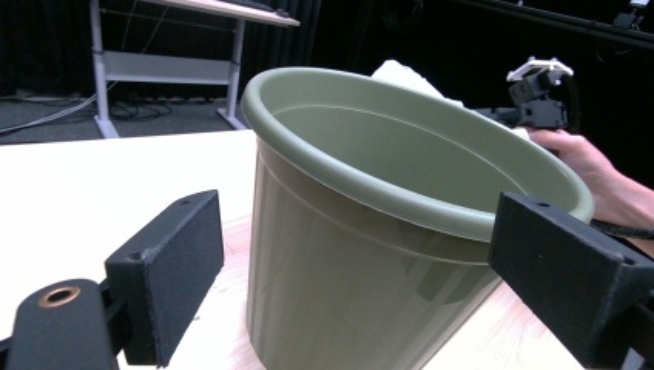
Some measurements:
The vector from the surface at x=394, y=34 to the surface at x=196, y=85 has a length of 1453 mm.
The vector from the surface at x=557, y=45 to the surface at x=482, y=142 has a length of 1137 mm.
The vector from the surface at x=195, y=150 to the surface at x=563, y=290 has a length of 517 mm.
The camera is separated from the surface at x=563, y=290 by 70 mm.
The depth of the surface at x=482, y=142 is 269 mm.
